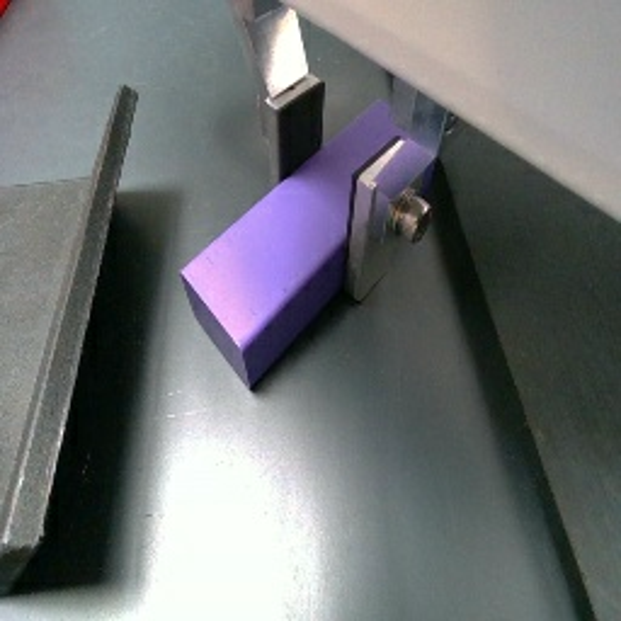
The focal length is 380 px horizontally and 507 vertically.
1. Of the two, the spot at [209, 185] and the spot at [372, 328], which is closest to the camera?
The spot at [372, 328].
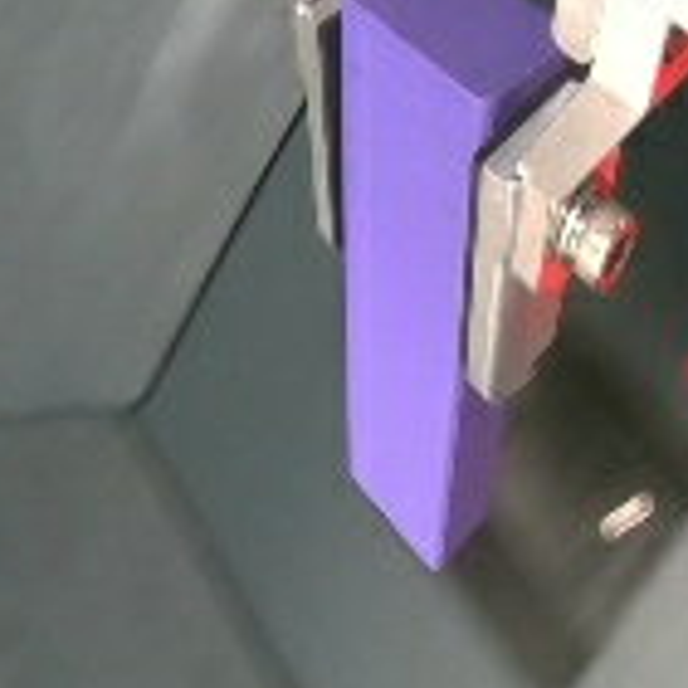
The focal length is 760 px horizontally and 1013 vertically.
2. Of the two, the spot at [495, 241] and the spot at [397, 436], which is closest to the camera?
The spot at [495, 241].
